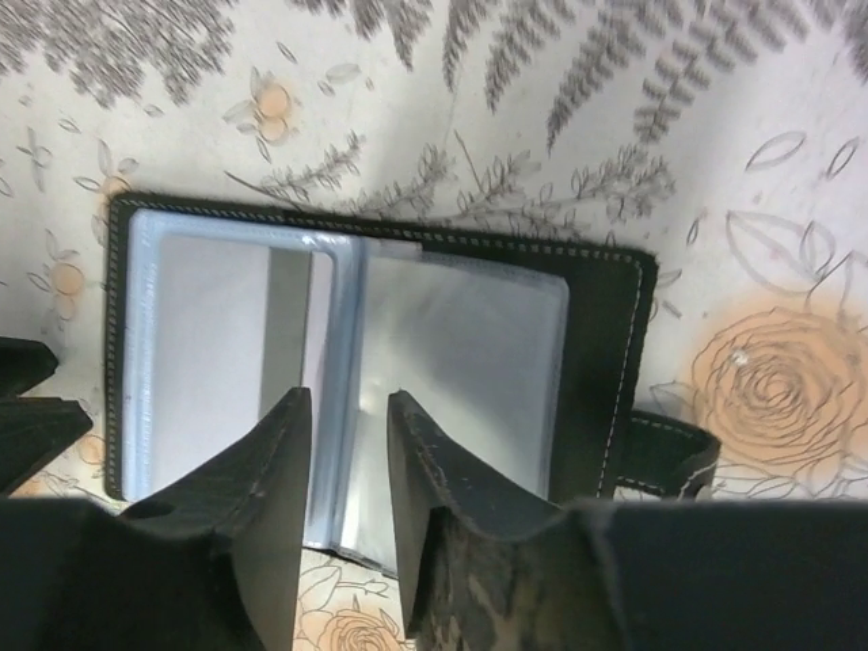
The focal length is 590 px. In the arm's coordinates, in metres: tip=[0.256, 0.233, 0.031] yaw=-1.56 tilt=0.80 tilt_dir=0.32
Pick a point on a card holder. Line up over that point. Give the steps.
Card holder: at (487, 322)
Spot straight below the gripper: (370, 387)
Gap right in the picture ≈ 0.032 m
Gap up in the picture ≈ 0.020 m
Picture right, in the arm's axes = (cos(yaw), sin(yaw)) = (cos(-1.56), sin(-1.56)) = (0.011, -1.000)
Picture up, in the arm's axes = (-sin(yaw), cos(yaw)) = (1.000, 0.011)
Move = gap right × picture right + gap up × picture up = 0.032 × (0.011, -1.000) + 0.020 × (1.000, 0.011) = (0.020, -0.032) m
Target = tip + move = (0.256, 0.233) + (0.020, -0.032) = (0.276, 0.201) m
Distance to move = √(0.020² + (-0.032)²) = 0.038 m
Lined up to begin with (within 0.02 m)? 0.038 ≥ 0.02, so no
